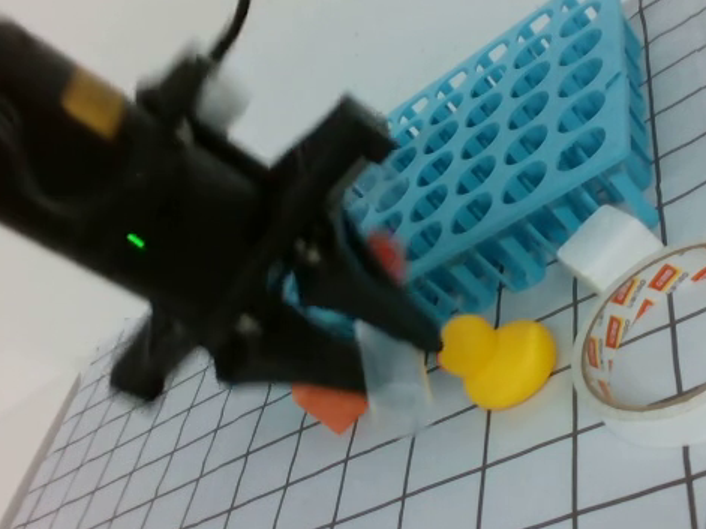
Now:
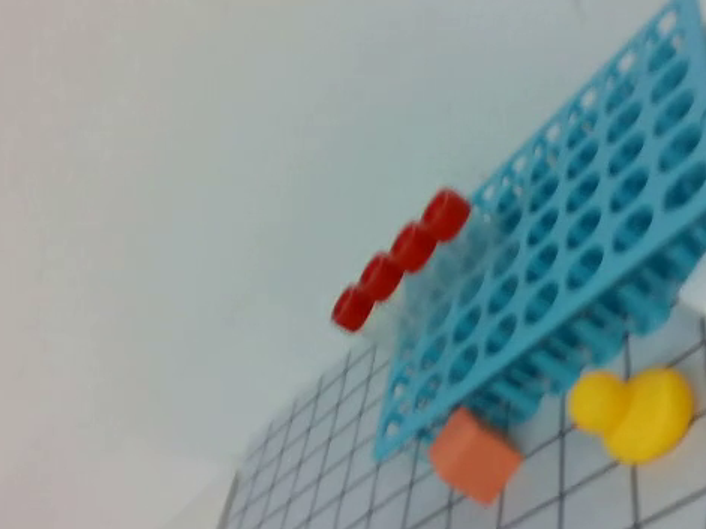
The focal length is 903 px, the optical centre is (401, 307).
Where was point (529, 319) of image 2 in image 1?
[409, 257]
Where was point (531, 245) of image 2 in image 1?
[420, 185]
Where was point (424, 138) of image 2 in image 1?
[330, 62]
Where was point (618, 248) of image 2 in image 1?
[507, 199]
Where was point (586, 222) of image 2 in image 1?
[479, 171]
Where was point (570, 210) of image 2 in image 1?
[465, 157]
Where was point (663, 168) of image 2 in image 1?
[561, 130]
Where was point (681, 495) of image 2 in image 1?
[530, 442]
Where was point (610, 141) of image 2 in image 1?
[514, 97]
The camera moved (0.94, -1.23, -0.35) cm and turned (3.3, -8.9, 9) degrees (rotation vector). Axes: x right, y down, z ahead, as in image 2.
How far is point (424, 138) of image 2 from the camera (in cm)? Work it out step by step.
In image 1: (330, 62)
Lens distortion: small
Corrected for the turn = (330, 62) rotated by (-3.3, 8.9, -9) degrees = (437, 121)
Disparity in y = 121 - 138 = -17 px
Pixels from centre = 121 - 307 = -186 px
Depth = (focal length * move down - pixels from centre * move ahead) / disparity = (903 * (-1.23) - (-186) * (-0.35)) / (-17) = (-1110.69 - 65.1) / (-17) = -1175.79 / (-17) = 69.2 cm
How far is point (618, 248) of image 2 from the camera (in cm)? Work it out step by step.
In image 1: (507, 199)
Lens distortion: small
Corrected for the turn = (507, 199) rotated by (-3.3, 8.9, -9) degrees = (637, 222)
Disparity in y = 222 - 248 = -26 px
Pixels from centre = 222 - 307 = -85 px
Depth = (focal length * move down - pixels from centre * move ahead) / disparity = (903 * (-1.23) - (-85) * (-0.35)) / (-26) = (-1110.69 - 29.75) / (-26) = -1140.44 / (-26) = 43.9 cm
